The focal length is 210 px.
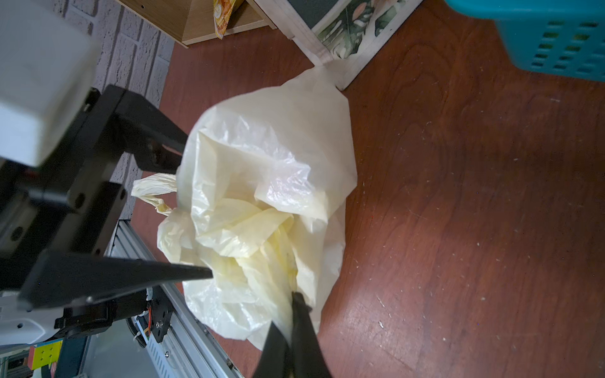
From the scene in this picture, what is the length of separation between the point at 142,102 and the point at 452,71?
248 mm

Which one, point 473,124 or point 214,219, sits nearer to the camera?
point 214,219

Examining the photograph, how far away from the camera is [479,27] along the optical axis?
0.584 feet

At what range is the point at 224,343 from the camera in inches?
12.28

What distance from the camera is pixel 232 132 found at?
0.301ft

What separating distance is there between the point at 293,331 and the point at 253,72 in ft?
1.20

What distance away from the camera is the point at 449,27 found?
0.628 feet

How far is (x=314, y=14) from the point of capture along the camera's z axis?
0.17 metres

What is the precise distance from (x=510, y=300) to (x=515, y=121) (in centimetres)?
12.0

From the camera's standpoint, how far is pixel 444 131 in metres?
0.18

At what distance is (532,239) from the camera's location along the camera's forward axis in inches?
5.68

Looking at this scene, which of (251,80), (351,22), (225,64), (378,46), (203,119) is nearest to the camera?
(203,119)

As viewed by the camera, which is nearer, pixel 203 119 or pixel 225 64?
pixel 203 119

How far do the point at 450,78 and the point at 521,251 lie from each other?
0.448ft

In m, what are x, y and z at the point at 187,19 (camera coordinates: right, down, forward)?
(-0.241, -0.365, 0.504)

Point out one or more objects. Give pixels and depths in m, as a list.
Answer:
- plastic bag [262, 147]: 0.091 m

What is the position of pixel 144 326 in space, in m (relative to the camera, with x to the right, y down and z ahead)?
(-0.315, 0.291, 0.461)

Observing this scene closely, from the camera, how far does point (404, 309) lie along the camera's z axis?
18.3 centimetres
